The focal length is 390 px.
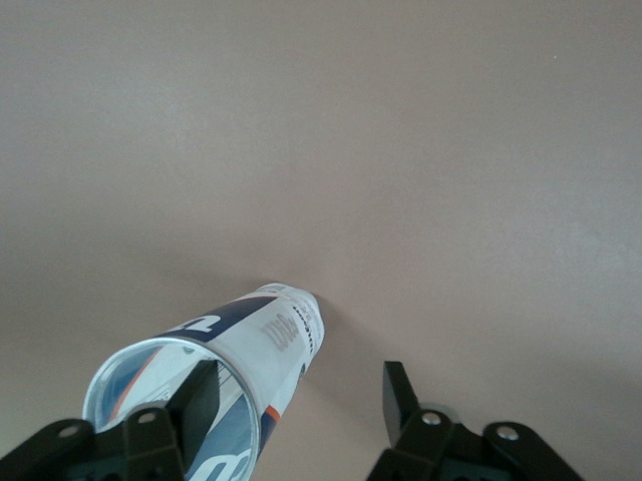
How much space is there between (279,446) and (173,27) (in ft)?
1.332

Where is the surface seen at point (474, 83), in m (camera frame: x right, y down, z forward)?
(0.127, -0.136, 0.325)

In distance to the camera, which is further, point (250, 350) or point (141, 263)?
point (141, 263)

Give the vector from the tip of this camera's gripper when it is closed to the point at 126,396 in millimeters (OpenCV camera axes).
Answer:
(-78, 5, 8)

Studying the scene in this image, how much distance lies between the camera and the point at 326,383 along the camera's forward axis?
350 millimetres

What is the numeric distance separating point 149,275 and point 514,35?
38.8 centimetres

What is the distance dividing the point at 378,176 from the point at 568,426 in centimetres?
26.2

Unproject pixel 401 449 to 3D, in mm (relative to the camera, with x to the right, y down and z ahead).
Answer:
(19, 50, 95)

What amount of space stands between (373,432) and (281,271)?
0.166 meters

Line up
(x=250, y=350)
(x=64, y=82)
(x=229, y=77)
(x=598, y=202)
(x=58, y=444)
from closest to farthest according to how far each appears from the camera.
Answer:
1. (x=58, y=444)
2. (x=250, y=350)
3. (x=598, y=202)
4. (x=229, y=77)
5. (x=64, y=82)

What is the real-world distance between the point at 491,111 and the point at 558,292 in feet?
0.525

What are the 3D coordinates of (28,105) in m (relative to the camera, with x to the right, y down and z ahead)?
(-0.300, -0.141, 0.391)

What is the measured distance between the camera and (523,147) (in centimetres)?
32.1

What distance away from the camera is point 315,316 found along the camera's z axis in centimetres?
32.4

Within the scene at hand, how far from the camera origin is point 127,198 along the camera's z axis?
37.6 centimetres

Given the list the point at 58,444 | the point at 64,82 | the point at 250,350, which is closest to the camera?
the point at 58,444

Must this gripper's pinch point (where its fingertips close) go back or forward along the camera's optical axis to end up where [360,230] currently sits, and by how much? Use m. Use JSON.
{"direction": "forward", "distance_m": 0.178}

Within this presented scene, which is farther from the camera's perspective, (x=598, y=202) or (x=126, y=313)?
(x=126, y=313)

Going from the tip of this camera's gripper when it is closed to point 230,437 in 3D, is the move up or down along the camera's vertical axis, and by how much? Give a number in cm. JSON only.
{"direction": "down", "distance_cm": 2.1}

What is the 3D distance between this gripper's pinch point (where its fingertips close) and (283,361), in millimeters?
45

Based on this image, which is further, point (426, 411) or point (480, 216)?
point (480, 216)

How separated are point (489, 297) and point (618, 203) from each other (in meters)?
0.126

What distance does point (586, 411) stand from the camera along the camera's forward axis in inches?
12.52

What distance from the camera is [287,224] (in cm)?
35.2

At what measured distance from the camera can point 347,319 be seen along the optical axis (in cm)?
34.6

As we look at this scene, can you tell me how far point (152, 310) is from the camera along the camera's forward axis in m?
0.375

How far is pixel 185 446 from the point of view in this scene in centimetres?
12.0
